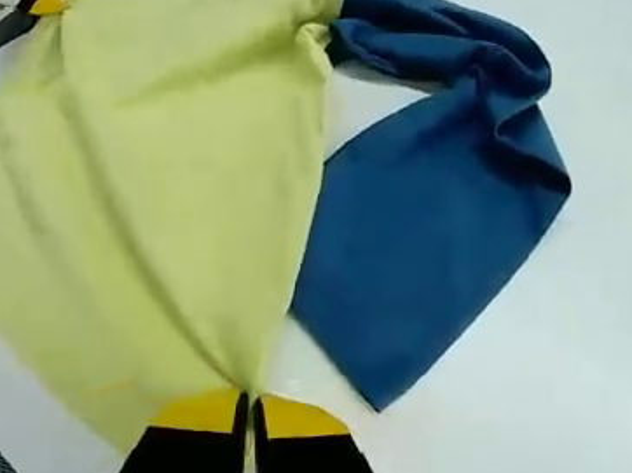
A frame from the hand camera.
Q1. Give the depth of the spot at (93, 14) relative to the camera.
A1. The spot at (93, 14) sits about 22.9 cm away.

Q2. In this image, which is closer: the spot at (119, 374) or the T-shirt @ (152, 121)?
A2. Looks like the spot at (119, 374).

Q3. What's the distance to the crumpled blue sleeve @ (447, 192) from the camera position?
A3. The crumpled blue sleeve @ (447, 192) sits about 15.2 cm away.

Q4. Distance of the spot at (32, 206) from the lens?
A4. I'd estimate 15.6 cm.

Q5. Pick the nearer of the spot at (437, 374) and the spot at (486, 222).
A5. The closer one is the spot at (437, 374).

Q6. How much distance lies between the crumpled blue sleeve @ (447, 192) and the T-shirt @ (152, 121), point to point?
A6. Approximately 15.1 cm.

Q7. Tell me the distance from the viewpoint to the spot at (423, 287).
A7. About 13.6 cm.

